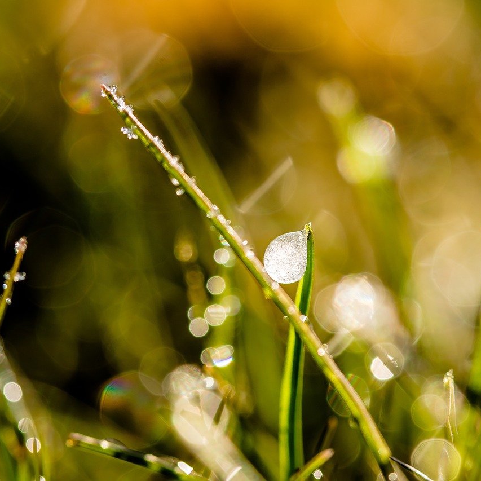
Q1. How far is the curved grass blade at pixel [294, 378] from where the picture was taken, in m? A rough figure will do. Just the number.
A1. 0.04

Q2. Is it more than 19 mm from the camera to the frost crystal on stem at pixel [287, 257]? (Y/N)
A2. Y

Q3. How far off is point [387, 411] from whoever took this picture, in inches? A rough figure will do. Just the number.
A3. 2

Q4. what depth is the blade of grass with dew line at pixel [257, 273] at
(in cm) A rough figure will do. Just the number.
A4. 3

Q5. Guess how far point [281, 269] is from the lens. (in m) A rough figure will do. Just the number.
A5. 0.03

